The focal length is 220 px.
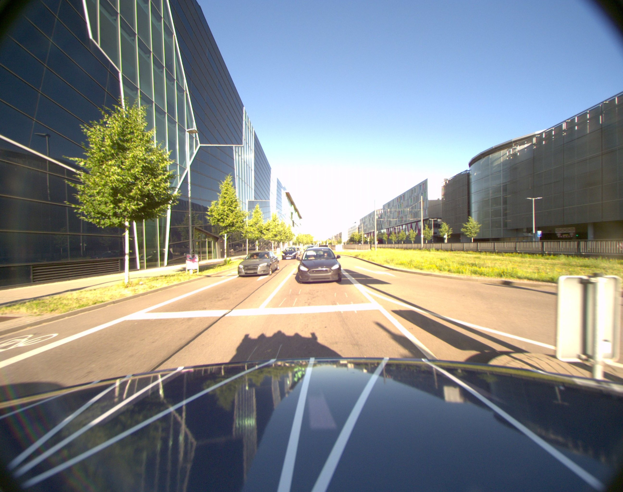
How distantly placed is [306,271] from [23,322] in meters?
7.57

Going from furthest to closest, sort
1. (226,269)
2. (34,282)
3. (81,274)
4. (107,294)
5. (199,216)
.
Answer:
1. (199,216)
2. (226,269)
3. (81,274)
4. (34,282)
5. (107,294)

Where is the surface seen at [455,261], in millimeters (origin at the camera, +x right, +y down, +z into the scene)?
(9827, 893, 15045)

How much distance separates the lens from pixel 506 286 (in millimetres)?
7840

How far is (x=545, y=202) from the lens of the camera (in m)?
43.1

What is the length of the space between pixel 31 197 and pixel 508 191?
72.6 meters

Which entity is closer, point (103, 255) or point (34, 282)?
point (34, 282)

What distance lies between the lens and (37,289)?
9.08 metres

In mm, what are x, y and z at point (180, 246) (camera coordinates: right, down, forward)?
(-11620, -193, 19161)

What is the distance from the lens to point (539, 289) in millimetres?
7199

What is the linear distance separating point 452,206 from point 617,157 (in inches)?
1567

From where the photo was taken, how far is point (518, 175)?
166 feet

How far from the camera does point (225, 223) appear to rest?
17638mm

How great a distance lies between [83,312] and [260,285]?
18.1 ft

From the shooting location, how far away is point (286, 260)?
2417cm

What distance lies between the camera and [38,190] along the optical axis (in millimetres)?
9488

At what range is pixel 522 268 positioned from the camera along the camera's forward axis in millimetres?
11771

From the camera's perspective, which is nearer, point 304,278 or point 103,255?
point 304,278

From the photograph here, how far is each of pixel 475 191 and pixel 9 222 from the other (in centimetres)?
7999

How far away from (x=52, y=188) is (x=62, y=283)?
4.37 meters

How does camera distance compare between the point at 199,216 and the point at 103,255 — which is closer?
the point at 103,255

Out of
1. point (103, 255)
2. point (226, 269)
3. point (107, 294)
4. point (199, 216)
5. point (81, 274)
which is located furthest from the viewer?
point (199, 216)

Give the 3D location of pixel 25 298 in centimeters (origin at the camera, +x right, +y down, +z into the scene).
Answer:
(-995, 175, 758)
